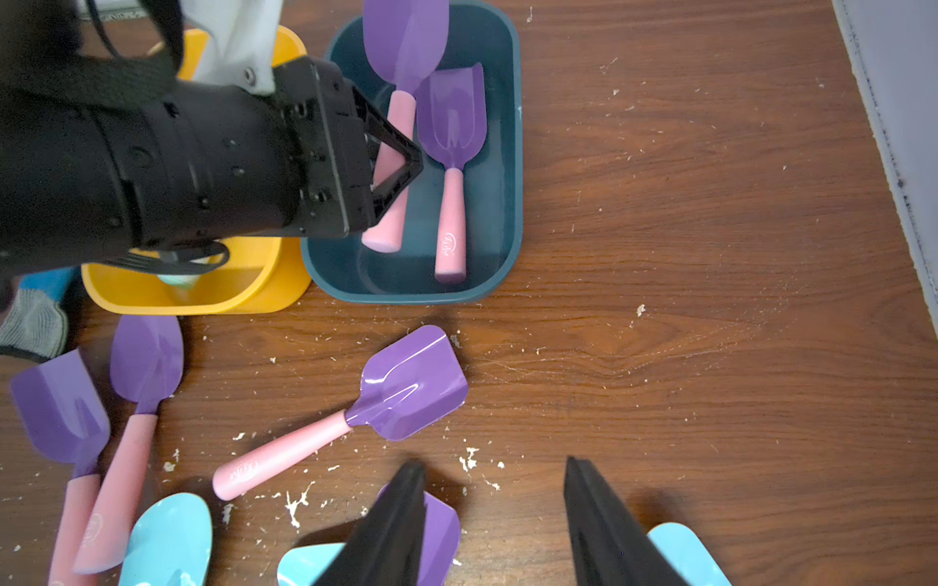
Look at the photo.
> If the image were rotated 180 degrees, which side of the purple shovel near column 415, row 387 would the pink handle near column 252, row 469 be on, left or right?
right
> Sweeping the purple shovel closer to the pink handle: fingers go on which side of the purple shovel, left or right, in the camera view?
right
